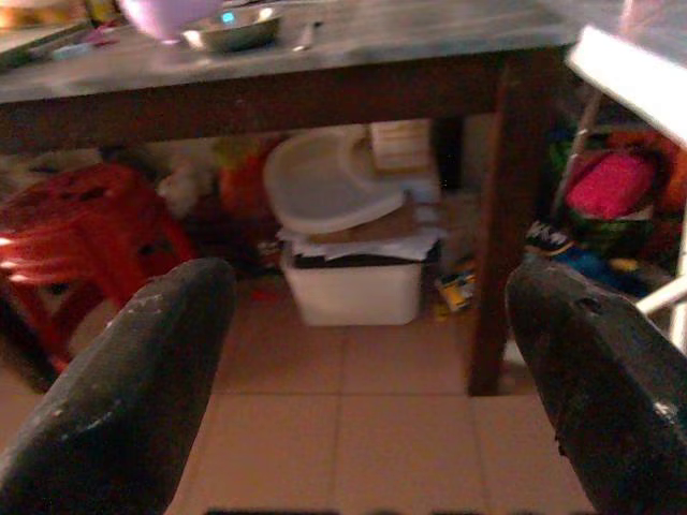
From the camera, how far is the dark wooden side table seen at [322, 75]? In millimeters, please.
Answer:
Approx. 507 mm
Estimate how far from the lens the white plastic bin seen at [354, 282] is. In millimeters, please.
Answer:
Approx. 991 mm
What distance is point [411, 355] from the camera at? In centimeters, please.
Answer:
Approx. 97.8 cm
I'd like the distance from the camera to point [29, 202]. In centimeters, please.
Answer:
Approx. 86.0 cm
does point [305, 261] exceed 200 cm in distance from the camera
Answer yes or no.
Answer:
No
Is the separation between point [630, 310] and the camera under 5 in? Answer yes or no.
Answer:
Yes
